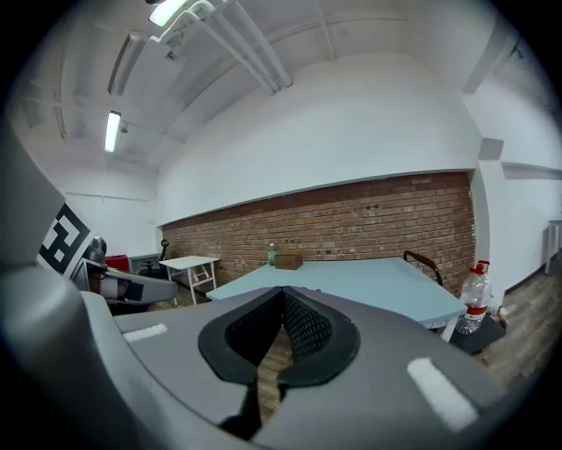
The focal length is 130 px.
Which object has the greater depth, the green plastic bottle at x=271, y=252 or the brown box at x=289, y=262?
the green plastic bottle
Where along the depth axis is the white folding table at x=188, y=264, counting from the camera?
1415 millimetres
